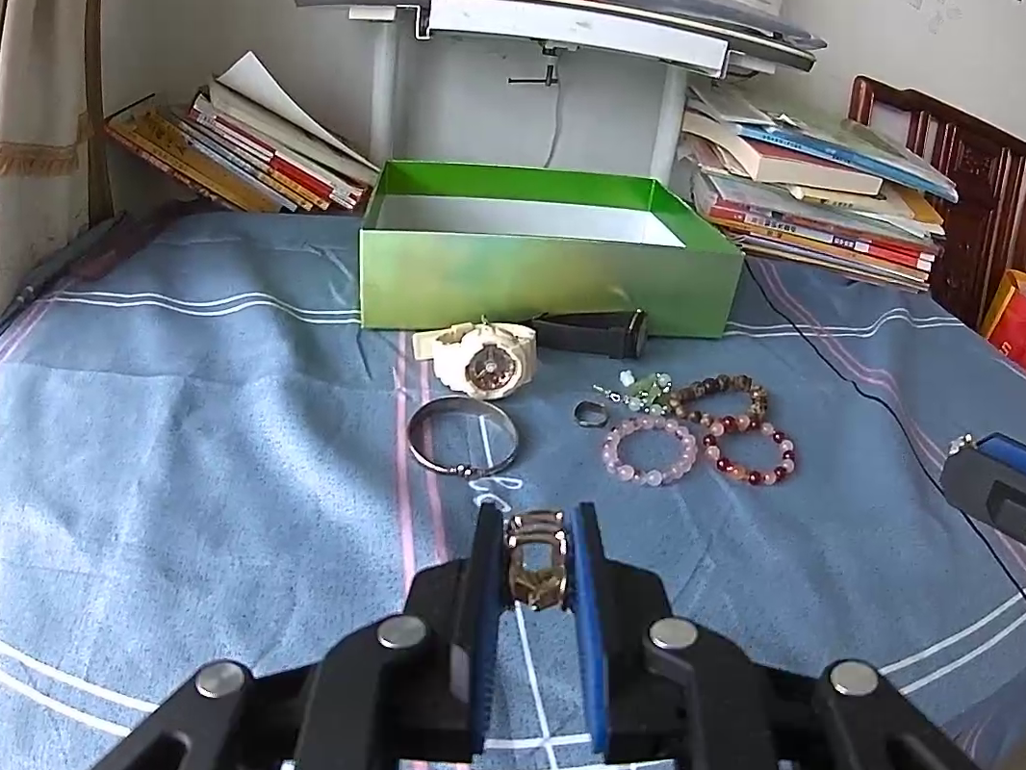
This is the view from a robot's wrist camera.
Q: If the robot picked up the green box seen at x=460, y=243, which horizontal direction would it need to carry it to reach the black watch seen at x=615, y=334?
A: right
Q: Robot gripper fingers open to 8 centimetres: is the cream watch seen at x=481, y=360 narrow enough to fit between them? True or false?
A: true
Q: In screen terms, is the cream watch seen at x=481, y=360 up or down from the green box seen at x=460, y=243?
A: down
